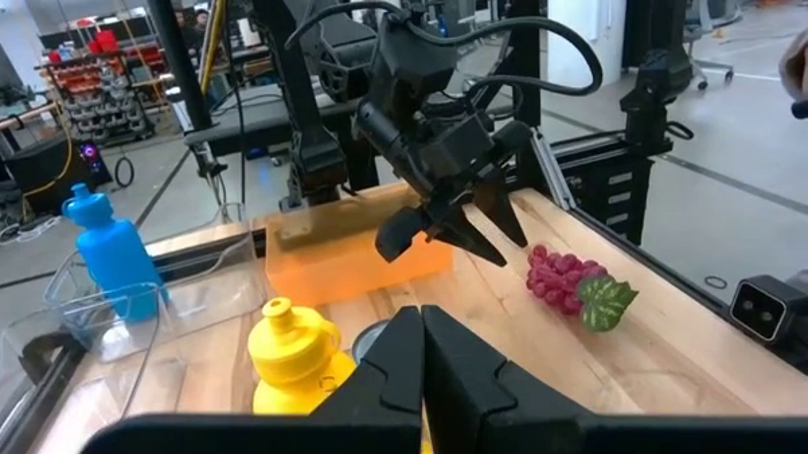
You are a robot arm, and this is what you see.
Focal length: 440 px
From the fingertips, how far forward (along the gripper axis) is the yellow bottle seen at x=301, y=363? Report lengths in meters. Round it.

I'd say 0.11 m.

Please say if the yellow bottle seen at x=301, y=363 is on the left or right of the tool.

Going by the photo, left.

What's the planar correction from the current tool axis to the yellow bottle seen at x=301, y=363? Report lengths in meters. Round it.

The gripper should go 0.06 m left and 0.09 m down.

